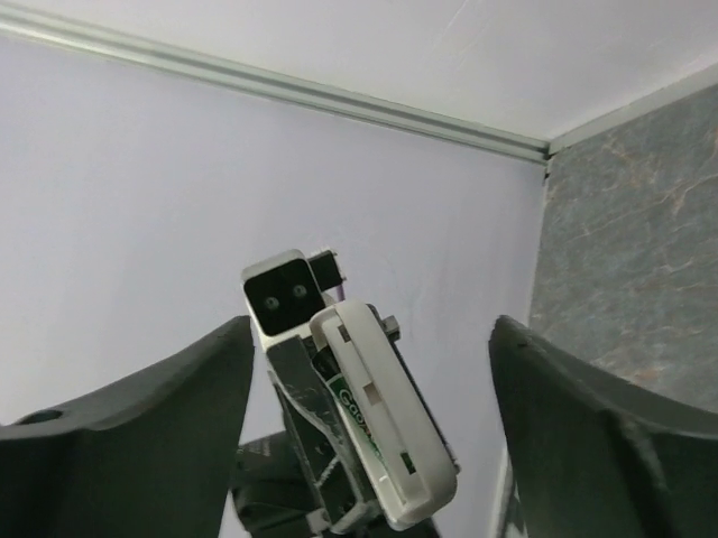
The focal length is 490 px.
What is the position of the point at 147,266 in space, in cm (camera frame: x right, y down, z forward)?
(-28.9, -0.4, 67.2)

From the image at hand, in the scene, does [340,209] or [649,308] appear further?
[340,209]

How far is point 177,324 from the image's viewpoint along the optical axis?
2.225 ft

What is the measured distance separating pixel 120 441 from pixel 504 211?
2.456 ft

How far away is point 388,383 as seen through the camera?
0.357 feet

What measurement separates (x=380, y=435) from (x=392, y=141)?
667 millimetres

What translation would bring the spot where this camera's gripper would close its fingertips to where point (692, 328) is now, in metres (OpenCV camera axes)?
(0.288, 0.035, 0.260)

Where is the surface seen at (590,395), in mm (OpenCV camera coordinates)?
(41, 23, 85)

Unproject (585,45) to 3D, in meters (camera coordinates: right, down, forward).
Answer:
(0.223, -0.221, 0.468)

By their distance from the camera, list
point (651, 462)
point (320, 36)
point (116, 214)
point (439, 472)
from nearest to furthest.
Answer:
point (651, 462) → point (439, 472) → point (320, 36) → point (116, 214)

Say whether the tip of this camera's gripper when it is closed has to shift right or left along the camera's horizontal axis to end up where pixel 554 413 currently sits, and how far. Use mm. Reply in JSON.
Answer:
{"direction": "right", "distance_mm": 35}

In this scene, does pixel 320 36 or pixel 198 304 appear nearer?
pixel 320 36

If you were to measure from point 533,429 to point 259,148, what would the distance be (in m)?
0.654

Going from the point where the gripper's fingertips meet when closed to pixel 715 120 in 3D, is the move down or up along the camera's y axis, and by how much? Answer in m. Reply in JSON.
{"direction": "up", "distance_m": 0.152}

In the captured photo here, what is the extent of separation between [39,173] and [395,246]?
49.4 cm

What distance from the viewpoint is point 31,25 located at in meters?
0.650

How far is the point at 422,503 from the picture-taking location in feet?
0.325

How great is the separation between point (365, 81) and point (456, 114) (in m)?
0.148

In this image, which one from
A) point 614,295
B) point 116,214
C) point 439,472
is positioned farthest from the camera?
point 116,214

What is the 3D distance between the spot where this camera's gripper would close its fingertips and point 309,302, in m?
0.150

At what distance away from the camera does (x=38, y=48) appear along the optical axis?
662 mm

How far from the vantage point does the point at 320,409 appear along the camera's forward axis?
0.703 ft

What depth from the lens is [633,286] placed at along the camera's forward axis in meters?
0.488

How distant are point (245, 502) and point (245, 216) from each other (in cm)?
45.4

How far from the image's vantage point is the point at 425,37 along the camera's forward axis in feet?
1.688

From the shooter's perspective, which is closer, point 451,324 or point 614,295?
point 614,295

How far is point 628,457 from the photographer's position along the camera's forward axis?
6.6cm
